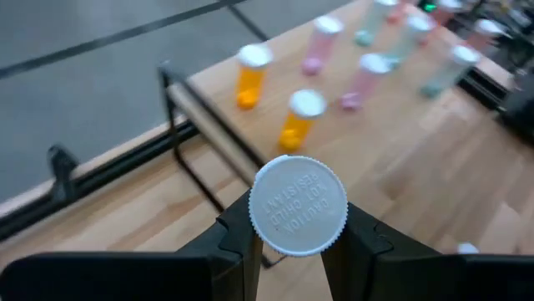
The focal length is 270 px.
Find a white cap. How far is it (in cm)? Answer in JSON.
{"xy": [297, 199], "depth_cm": 7.2}
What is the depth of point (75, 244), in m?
0.322
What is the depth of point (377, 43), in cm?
38.3
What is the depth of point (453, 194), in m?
0.464
